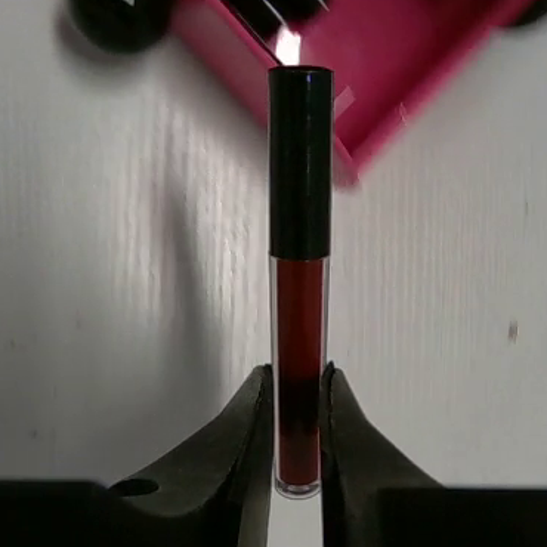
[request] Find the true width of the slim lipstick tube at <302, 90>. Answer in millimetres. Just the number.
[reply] 12
